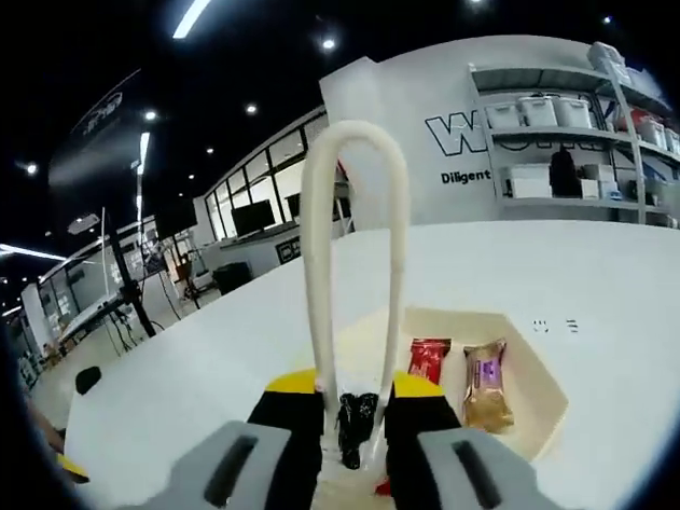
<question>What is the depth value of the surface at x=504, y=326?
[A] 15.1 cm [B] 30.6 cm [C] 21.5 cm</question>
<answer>A</answer>
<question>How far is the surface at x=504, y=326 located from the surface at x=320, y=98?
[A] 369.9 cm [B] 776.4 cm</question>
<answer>A</answer>
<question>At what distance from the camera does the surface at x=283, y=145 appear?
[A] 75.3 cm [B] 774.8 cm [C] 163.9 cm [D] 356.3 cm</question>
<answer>D</answer>
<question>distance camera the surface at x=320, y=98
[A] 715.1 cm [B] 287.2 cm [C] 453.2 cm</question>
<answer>B</answer>
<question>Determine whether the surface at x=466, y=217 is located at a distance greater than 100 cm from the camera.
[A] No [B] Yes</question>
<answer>B</answer>
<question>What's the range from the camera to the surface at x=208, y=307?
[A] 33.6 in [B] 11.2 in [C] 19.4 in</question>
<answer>C</answer>
